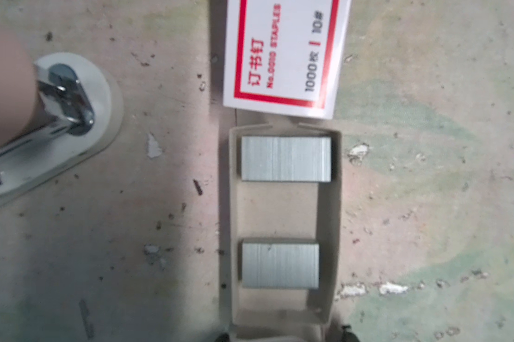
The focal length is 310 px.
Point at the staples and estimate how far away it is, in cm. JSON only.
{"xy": [286, 159], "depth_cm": 9.1}
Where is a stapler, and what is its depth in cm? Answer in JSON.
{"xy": [10, 173], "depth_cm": 8.8}
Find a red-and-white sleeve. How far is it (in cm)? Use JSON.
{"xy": [286, 48], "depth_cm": 8.0}
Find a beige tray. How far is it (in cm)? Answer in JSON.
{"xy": [281, 210], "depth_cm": 9.6}
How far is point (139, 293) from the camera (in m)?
0.098
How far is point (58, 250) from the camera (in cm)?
9.7
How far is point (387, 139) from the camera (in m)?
0.096
